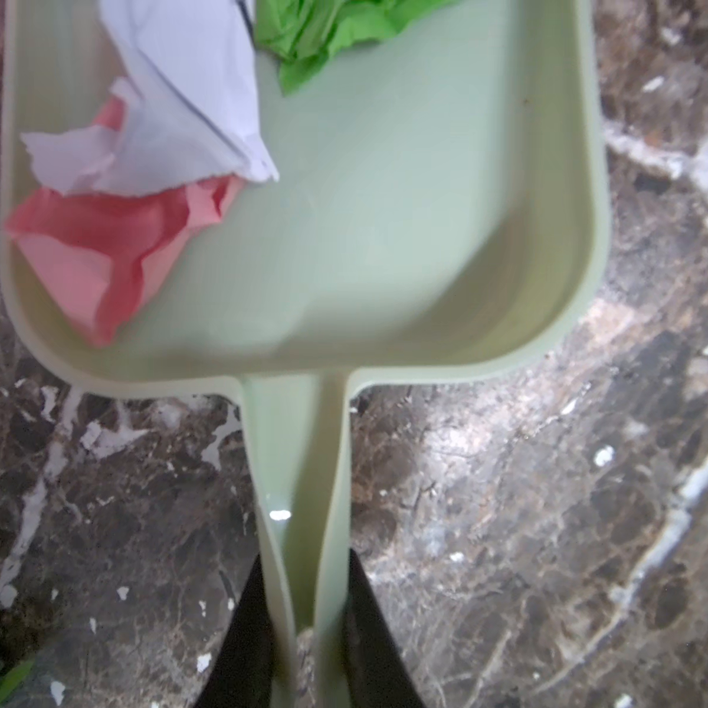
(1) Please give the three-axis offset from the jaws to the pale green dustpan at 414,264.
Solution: 2.8 cm to the right, 5.9 cm up, 3.6 cm forward
